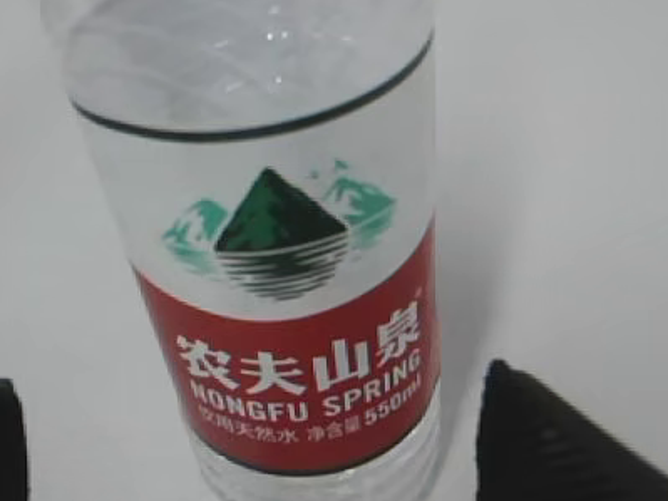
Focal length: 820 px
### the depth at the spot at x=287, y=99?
Roughly 5.5 inches.

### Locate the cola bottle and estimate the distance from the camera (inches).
Not in this picture.

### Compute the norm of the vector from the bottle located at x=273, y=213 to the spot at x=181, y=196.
Roughly 0.7 inches.

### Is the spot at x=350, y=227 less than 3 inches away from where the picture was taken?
Nope.

